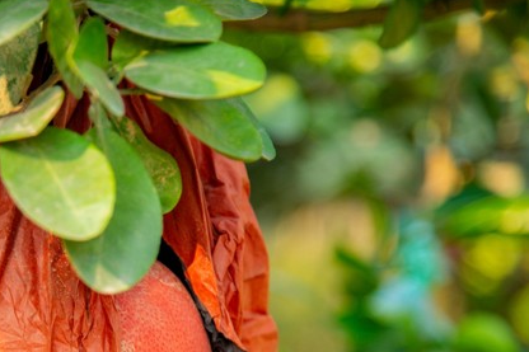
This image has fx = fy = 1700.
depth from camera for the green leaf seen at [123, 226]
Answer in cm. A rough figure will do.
Close to 90 cm.
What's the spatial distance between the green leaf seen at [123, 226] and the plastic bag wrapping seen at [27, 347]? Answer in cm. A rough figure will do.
Roughly 12 cm.
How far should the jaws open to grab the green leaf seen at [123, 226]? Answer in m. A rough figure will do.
My estimate is 0.05 m.
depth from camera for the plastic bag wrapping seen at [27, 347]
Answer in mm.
Roughly 980 mm from the viewpoint.
